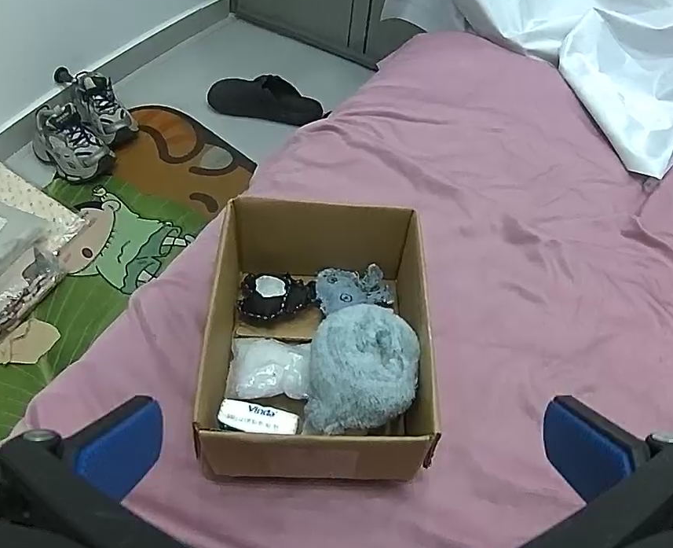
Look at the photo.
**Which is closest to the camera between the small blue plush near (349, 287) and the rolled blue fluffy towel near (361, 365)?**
Going with the rolled blue fluffy towel.

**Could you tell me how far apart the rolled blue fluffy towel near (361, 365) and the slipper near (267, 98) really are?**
approx 1053 mm

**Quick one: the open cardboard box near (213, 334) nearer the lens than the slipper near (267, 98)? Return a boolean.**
True

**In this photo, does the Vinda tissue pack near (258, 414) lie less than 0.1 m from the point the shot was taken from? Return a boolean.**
False

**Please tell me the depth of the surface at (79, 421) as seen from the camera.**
Somewhere near 403 mm.

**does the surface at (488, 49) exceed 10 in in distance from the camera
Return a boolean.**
True

